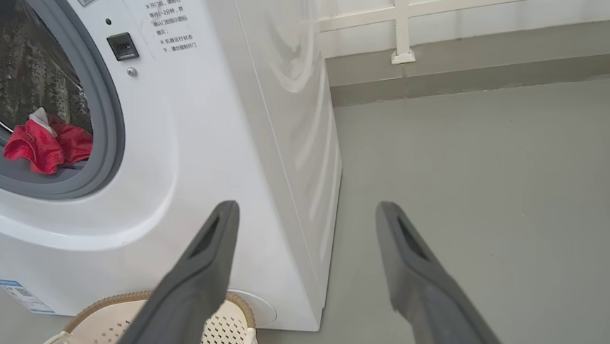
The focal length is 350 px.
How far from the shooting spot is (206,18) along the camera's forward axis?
0.221 m

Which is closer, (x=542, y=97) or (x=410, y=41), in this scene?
(x=542, y=97)

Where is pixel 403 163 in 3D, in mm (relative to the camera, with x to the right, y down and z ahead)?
(197, -18, 704)

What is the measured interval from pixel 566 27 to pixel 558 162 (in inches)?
18.74

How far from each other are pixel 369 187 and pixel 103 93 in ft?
1.645

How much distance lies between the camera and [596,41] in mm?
779

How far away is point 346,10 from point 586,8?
604 mm

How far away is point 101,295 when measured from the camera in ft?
1.645

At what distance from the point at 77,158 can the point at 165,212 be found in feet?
0.557

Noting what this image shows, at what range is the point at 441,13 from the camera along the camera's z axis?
89.6cm

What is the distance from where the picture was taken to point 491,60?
820 millimetres

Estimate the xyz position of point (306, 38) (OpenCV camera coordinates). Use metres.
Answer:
(0.002, -0.186, 0.471)

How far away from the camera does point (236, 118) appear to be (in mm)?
268

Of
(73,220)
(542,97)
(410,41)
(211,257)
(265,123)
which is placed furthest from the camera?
(410,41)

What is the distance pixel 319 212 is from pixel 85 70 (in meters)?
0.337

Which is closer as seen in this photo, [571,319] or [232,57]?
[232,57]

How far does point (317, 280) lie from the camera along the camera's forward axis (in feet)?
1.557

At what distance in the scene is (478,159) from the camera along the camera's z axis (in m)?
0.664

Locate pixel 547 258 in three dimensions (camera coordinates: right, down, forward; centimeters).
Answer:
(34.1, 12.1, 49.5)

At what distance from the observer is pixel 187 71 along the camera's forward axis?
9.71 inches

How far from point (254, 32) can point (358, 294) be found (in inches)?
15.70

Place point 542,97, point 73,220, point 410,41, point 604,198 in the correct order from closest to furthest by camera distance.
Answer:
point 73,220 < point 604,198 < point 542,97 < point 410,41

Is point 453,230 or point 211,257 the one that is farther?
point 453,230
